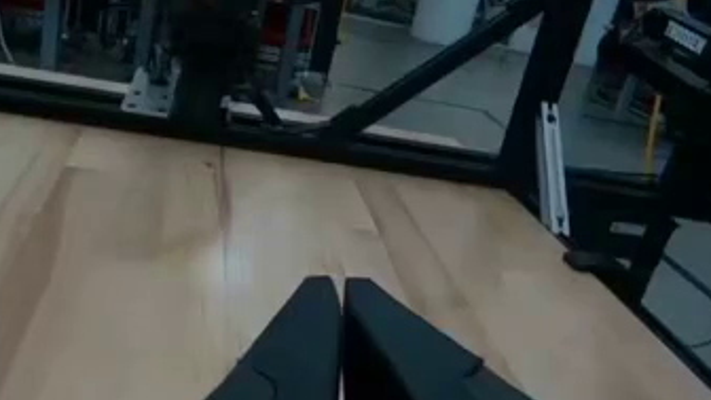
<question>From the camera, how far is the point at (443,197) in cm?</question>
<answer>72.1 centimetres</answer>
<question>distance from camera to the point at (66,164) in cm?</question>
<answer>57.7 centimetres</answer>
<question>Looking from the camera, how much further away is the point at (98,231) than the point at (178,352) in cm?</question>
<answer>10.3 centimetres</answer>
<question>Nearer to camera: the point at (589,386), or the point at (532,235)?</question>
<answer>the point at (589,386)</answer>
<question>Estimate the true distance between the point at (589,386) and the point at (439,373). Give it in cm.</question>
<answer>41.3 centimetres</answer>
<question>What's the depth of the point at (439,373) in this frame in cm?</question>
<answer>7.4 centimetres</answer>
